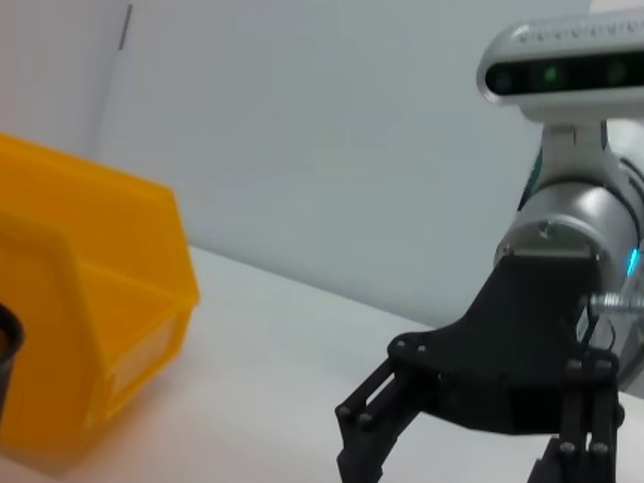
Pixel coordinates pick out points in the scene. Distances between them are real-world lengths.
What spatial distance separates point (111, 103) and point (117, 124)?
0.02 m

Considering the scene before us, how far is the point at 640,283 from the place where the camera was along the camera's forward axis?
1990 millimetres

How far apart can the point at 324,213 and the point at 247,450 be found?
365 millimetres

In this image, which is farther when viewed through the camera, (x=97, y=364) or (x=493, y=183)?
(x=493, y=183)

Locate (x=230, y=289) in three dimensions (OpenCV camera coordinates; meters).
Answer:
(-0.077, 0.041, 0.770)

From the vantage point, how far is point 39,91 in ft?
2.46

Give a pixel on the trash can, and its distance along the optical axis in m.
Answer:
(32, 280), 0.425 m

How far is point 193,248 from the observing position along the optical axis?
0.85 metres

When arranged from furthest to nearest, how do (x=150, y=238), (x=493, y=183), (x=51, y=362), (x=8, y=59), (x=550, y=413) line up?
(x=493, y=183), (x=8, y=59), (x=150, y=238), (x=51, y=362), (x=550, y=413)

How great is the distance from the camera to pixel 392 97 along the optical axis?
81.3 cm

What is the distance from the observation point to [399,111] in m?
0.81

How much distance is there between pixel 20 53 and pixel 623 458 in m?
0.54

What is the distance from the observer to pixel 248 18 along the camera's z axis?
0.83 metres

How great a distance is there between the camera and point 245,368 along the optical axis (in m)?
0.62

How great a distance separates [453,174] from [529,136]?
73mm

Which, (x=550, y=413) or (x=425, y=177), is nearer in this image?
(x=550, y=413)

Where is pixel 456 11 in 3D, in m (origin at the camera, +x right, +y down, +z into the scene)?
(0.117, -0.200, 0.788)

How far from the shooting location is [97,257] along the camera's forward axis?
1.814ft
